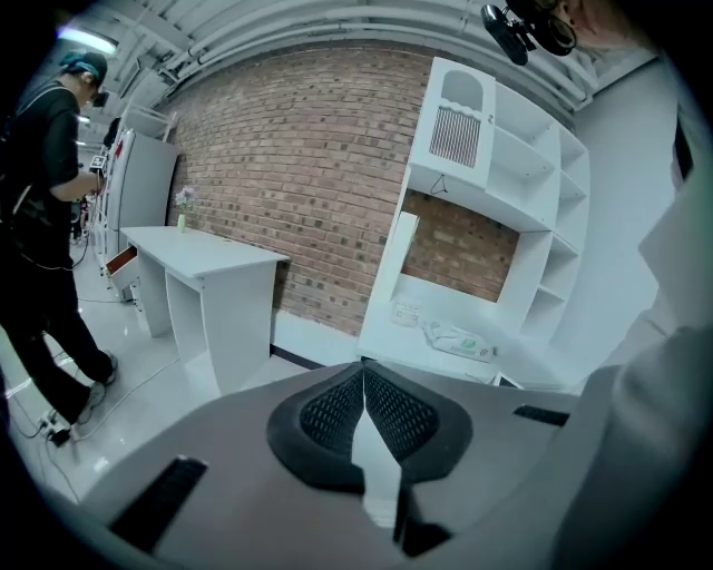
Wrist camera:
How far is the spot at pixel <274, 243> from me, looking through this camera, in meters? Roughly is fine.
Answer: 0.97
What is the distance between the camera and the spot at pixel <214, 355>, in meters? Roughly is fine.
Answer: 0.55
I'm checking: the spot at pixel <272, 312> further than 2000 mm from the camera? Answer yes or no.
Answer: no
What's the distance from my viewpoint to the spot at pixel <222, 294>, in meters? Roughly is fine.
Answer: 0.55
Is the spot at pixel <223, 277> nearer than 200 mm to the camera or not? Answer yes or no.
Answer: no
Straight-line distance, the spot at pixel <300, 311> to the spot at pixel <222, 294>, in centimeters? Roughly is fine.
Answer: 54
